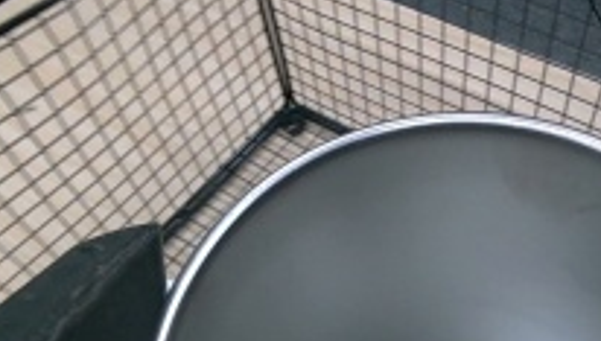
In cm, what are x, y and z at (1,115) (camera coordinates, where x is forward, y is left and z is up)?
(45.7, 19.7, 3.6)

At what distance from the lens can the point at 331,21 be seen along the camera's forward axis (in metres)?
0.468

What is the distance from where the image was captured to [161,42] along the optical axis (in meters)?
0.487

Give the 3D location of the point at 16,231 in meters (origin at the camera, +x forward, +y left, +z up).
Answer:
(0.395, 0.164, -0.037)

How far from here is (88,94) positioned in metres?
0.458

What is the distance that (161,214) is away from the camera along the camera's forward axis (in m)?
0.386

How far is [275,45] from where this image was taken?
377 mm

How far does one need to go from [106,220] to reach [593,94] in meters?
0.307

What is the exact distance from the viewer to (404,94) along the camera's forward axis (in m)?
0.415

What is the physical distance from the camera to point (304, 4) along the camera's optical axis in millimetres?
482

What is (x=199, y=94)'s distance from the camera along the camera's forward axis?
444 mm

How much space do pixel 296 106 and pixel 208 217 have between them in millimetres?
91

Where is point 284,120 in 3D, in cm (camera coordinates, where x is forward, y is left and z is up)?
(41.0, 0.8, 3.1)

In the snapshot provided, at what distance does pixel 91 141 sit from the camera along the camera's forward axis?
43.1cm
